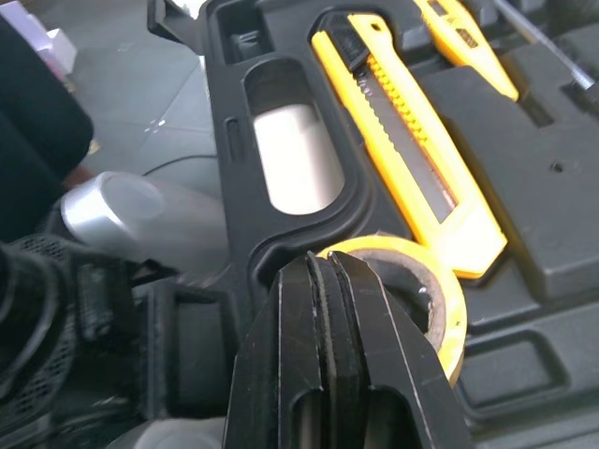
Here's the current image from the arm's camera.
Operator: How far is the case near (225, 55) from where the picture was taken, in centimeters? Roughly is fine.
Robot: approximately 17 cm
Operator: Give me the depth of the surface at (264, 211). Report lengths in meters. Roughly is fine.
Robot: approximately 0.12 m
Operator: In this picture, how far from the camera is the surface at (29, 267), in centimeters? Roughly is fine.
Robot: approximately 21 cm
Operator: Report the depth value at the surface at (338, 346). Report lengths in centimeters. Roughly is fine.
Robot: approximately 6 cm
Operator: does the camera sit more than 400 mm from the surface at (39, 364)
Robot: no
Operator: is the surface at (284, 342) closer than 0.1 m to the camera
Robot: yes
